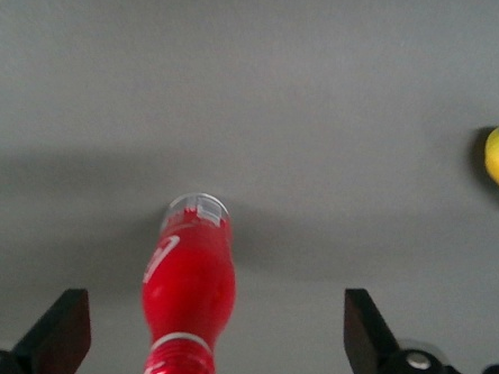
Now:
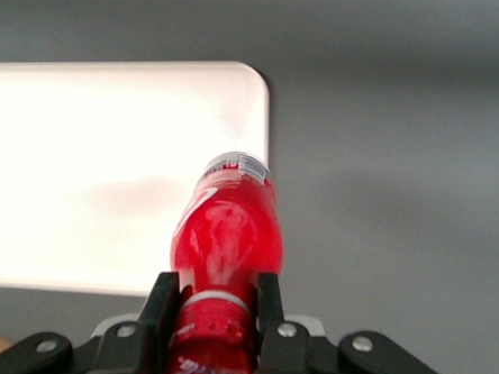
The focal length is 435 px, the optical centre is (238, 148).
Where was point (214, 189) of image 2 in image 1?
moved
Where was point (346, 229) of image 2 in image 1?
out of view
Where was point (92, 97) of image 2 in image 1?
out of view
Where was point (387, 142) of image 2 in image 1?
[36, 10]
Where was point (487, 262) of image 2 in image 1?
[208, 180]
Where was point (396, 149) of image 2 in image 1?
[52, 22]
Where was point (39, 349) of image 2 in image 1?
on the gripper
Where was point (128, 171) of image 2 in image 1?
out of view
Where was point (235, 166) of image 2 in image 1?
moved
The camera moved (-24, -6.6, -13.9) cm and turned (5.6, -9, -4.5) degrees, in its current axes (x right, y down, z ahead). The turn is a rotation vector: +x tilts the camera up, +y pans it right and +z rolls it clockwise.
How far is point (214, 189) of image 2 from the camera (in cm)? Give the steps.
Match in image 1: it moved, so can't triangulate
Estimated depth ~ 19.3 cm
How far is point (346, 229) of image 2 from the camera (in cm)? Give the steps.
Match in image 1: out of view, so can't triangulate
Estimated depth ~ 47.0 cm
